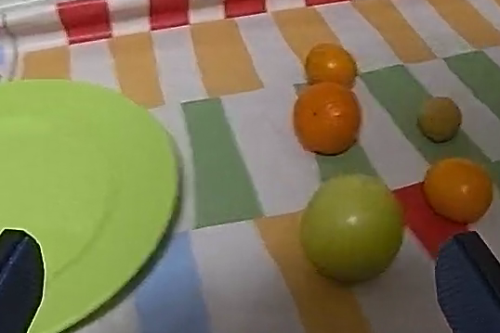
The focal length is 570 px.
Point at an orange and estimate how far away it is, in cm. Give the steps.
Location: (325, 112)
Edges: (327, 83), (327, 154)
Size in pixels = 154 - 83 = 71 px
Physical size ≈ 4.0 cm
Depth = focal length * physical size / size in pixels = 570 * 4.0 / 71 = 32.1 cm
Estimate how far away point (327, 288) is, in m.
0.249
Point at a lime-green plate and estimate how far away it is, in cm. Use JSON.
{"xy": [67, 163], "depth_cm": 32.2}
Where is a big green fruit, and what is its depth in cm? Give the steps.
Location: (350, 234)
Edges: (351, 174), (351, 282)
Size in pixels = 282 - 174 = 108 px
Physical size ≈ 4.9 cm
Depth = focal length * physical size / size in pixels = 570 * 4.9 / 108 = 25.9 cm
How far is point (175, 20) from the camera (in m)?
0.464
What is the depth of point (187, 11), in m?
0.465
